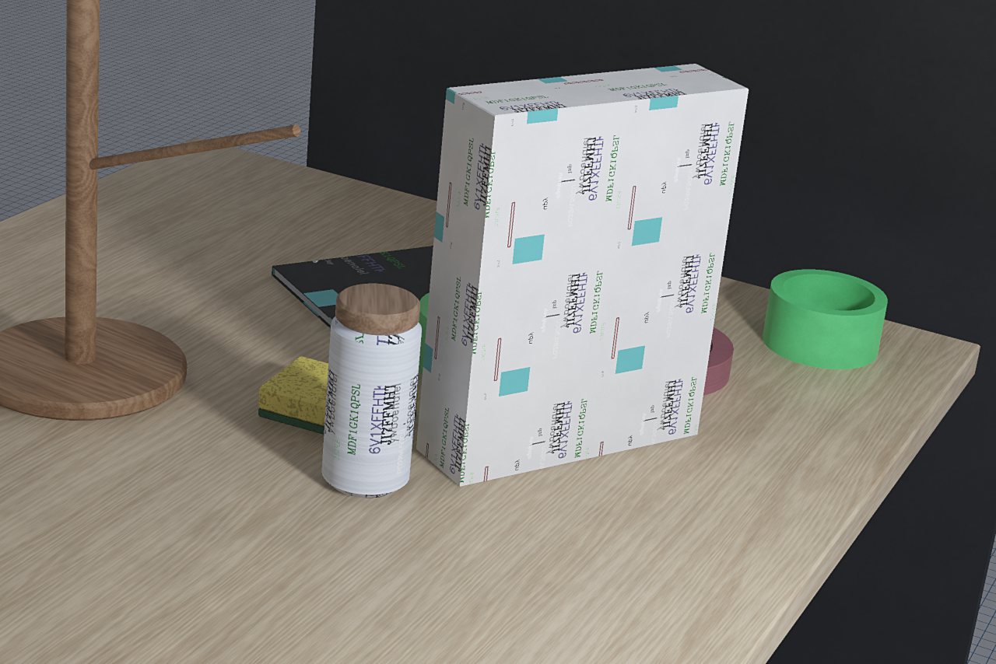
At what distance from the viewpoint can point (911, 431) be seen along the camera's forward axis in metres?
1.538

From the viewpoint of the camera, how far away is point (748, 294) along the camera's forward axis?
1763 mm

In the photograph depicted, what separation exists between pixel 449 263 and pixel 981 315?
2.555ft

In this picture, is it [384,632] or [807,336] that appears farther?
[807,336]

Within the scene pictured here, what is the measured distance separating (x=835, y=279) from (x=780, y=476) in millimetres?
294

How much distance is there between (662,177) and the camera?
4.521 ft

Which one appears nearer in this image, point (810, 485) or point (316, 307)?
point (810, 485)

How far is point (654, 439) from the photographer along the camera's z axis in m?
1.476

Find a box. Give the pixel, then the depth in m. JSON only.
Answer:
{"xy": [575, 266], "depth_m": 1.367}

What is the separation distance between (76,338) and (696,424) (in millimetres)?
462

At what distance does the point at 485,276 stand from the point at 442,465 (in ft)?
0.510

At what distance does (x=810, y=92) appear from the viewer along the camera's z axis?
1.953 metres

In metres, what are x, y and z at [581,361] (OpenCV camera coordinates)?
(0.059, 0.020, 1.405)

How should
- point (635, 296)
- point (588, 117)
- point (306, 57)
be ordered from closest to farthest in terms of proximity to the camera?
point (588, 117) < point (635, 296) < point (306, 57)

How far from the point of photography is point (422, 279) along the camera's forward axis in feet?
5.582

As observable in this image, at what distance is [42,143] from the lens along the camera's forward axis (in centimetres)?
448.8

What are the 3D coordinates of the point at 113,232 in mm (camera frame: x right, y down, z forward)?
(-337, -88, 1759)

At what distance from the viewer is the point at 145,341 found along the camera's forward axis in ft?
5.009
